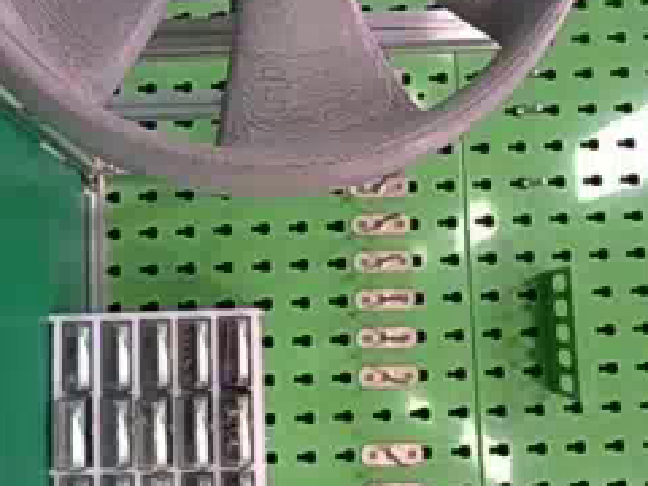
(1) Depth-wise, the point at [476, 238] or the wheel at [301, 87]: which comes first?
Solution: The wheel at [301, 87].
